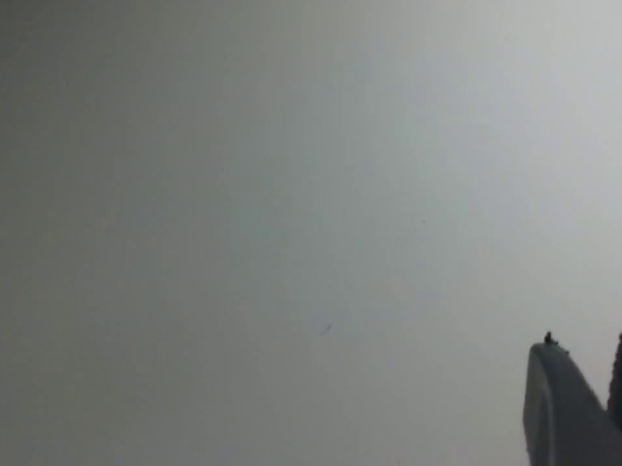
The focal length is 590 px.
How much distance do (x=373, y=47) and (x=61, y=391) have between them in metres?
0.635

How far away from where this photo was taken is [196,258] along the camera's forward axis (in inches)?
32.25

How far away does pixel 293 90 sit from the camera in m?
0.814

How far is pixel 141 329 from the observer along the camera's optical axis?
82.3 centimetres

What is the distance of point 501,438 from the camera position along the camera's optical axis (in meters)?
0.763

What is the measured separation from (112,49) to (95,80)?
0.049m

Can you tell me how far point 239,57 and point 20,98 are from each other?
30.8cm

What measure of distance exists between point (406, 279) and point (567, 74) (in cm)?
35.3

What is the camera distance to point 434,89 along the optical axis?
31.28 inches

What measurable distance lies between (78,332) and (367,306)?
0.396 metres

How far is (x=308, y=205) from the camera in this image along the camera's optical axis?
80.7 cm

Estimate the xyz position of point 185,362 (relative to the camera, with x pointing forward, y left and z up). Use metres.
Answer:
(0.816, 0.170, -0.177)

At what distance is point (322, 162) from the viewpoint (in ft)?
2.647

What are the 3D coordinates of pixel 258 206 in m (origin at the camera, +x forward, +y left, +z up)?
(0.813, 0.072, 0.037)

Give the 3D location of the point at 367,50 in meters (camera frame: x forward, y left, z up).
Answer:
(0.805, -0.077, 0.250)

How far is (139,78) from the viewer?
2.741ft

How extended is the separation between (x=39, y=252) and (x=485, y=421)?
648 millimetres

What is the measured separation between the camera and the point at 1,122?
85.3 cm
